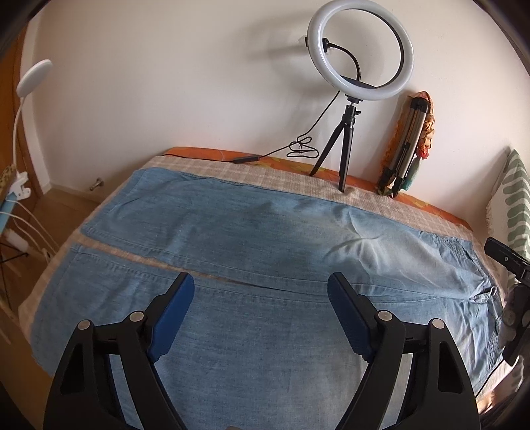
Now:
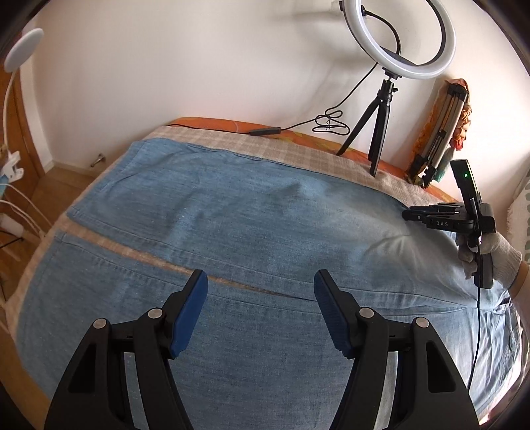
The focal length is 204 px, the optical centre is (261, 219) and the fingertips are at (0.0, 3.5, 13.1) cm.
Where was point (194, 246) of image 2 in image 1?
[189, 253]
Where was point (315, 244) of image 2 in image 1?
[282, 248]
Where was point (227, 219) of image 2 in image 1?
[214, 232]
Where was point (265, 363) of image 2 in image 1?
[243, 336]
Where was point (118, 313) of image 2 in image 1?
[130, 303]
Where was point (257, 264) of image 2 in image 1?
[237, 264]
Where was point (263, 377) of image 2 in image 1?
[243, 347]
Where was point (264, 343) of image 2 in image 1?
[242, 320]
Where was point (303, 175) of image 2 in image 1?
[276, 196]
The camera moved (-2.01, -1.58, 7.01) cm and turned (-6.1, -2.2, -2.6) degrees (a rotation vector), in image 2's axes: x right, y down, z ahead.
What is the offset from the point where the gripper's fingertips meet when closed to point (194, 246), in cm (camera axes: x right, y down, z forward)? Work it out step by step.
Same point in image 1: (189, 253)
Lens distortion: small
With the camera's turn undone = (189, 253) rotated by (6.1, 2.2, 2.6) degrees = (197, 228)
Parallax in y = 228 - 246 = -18 px
Pixels from centre = 228 - 219 = 9 px
Depth = (focal length * move down - pixels from centre * move ahead) / parallax = (204 * (-1.58) - 9 * 7.01) / (-18) = (-322.32 - 63.09) / (-18) = -385.41 / (-18) = 21.4 cm
Right of the camera ≈ -7.2 cm
Down from the camera ≈ 3.0 cm
Offset = (right, down, depth) - fingertips = (-7.2, 3.0, 21.4) - (0.0, 3.5, 13.1) = (-7.2, -0.5, 8.3) cm
Between the fingers? no
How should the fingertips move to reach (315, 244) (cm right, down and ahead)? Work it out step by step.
Same point in image 1: (282, 248)
Lens distortion: small
With the camera's turn undone = (282, 248) rotated by (6.1, 2.2, 2.6) degrees = (289, 227)
Parallax in x = 289 - 315 = -26 px
Pixels from centre = 289 - 261 = 28 px
Depth = (focal length * move right - pixels from centre * move ahead) / parallax = (204 * (-2.01) - 28 * 7.01) / (-26) = (-410.04 - 196.28) / (-26) = -606.32 / (-26) = 23.3 cm
Right of the camera ≈ 6.5 cm
Down from the camera ≈ 3.0 cm
Offset = (right, down, depth) - fingertips = (6.5, 3.0, 23.3) - (0.0, 3.5, 13.1) = (6.5, -0.5, 10.2) cm
Between the fingers? no
